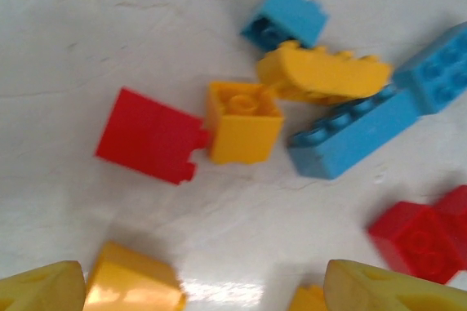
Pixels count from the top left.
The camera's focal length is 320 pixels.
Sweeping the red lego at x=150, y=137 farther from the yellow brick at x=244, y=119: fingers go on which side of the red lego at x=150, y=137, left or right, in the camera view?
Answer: right
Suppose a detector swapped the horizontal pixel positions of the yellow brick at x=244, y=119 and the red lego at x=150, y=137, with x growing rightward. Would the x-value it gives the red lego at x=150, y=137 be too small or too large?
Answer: too large
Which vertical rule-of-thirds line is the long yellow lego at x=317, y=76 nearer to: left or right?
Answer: right
